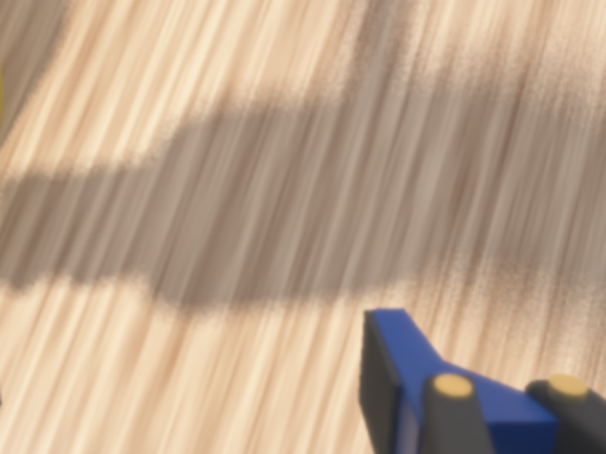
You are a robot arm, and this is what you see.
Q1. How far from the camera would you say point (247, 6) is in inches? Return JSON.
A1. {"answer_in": 7.0}

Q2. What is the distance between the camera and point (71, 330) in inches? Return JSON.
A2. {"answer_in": 6.1}

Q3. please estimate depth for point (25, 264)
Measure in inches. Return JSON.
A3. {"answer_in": 6.1}

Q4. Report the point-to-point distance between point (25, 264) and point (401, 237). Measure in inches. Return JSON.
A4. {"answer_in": 3.9}

